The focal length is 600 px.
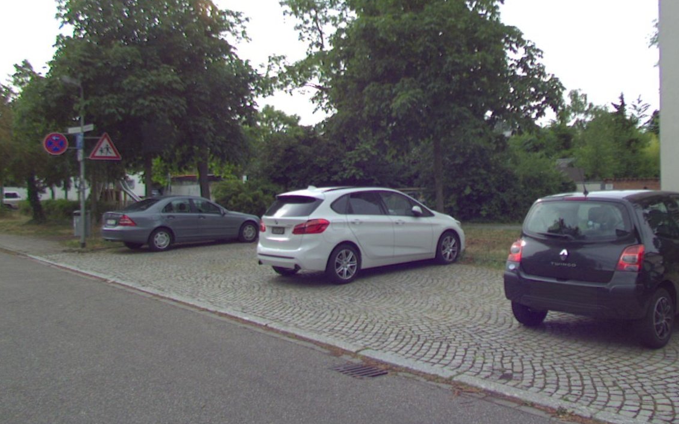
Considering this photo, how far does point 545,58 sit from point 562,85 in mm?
821

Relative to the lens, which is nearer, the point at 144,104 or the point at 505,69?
the point at 505,69

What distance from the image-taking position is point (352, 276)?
32.5 feet

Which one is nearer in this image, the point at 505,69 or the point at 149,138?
the point at 505,69

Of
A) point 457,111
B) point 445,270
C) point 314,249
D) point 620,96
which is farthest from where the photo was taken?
point 620,96

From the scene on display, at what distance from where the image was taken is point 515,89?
43.1 ft

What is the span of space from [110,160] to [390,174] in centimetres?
1377

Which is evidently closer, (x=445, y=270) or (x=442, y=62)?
(x=445, y=270)

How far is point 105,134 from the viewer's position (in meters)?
19.9

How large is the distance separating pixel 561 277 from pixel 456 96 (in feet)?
27.1

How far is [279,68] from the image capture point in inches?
1084

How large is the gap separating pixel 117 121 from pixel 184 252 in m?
3.95

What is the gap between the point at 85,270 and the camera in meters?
13.1

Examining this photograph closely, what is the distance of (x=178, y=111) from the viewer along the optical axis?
17214 mm

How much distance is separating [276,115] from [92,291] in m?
60.3

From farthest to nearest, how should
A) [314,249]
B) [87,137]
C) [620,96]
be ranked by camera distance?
[620,96] > [87,137] > [314,249]

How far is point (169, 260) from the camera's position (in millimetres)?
14396

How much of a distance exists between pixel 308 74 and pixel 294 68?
1678 mm

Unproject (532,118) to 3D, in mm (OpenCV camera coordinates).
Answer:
(4855, -2284, 14761)

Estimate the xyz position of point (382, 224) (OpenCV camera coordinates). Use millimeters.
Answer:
(763, 211, 10378)

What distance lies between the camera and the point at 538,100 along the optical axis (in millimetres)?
13845

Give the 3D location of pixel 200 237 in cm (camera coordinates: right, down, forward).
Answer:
(-375, 66, 1664)

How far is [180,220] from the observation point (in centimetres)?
1620
